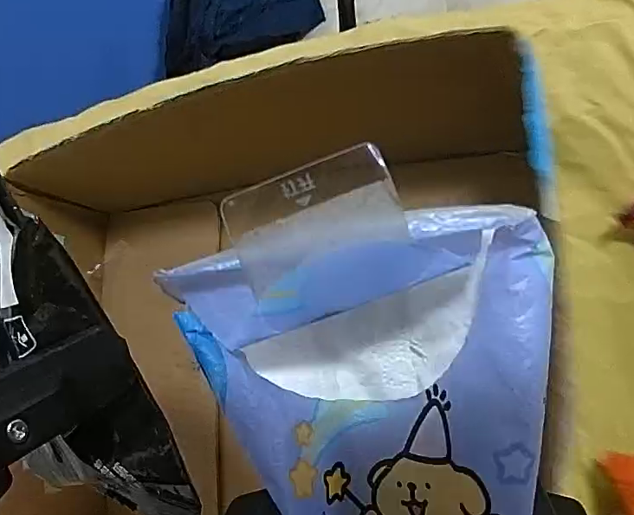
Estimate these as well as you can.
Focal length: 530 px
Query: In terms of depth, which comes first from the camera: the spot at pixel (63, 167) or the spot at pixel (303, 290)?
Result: spot at pixel (303, 290)
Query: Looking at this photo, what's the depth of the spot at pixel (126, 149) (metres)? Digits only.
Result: 0.283
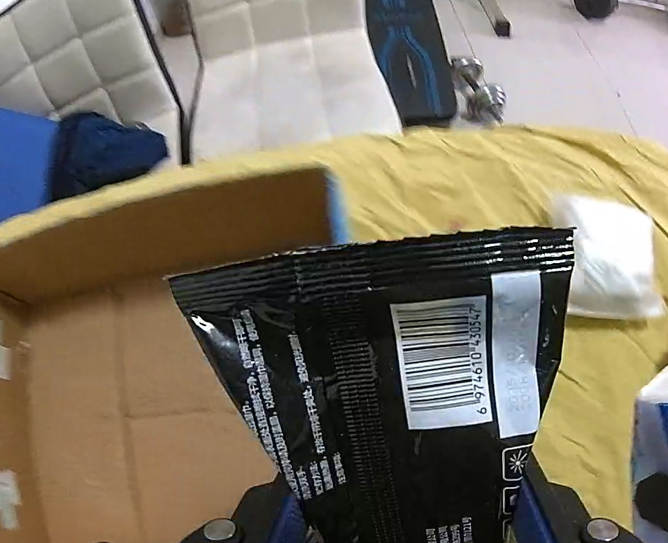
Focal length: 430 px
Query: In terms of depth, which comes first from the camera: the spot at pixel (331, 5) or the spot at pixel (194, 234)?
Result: spot at pixel (194, 234)
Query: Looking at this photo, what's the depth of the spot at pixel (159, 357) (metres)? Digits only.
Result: 0.384
